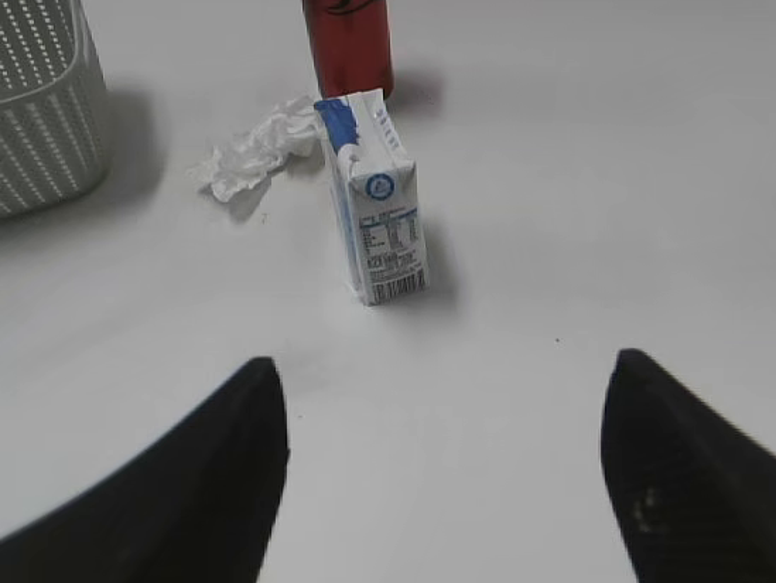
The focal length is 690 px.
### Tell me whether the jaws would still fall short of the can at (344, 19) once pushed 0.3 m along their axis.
yes

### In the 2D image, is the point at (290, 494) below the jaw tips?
yes

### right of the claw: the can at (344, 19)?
no

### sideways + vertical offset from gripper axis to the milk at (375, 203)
0.031 m left / 0.037 m down

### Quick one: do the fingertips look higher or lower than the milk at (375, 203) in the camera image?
lower

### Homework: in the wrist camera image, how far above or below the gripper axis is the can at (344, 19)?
0.033 m up

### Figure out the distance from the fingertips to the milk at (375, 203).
approx. 0.224 m

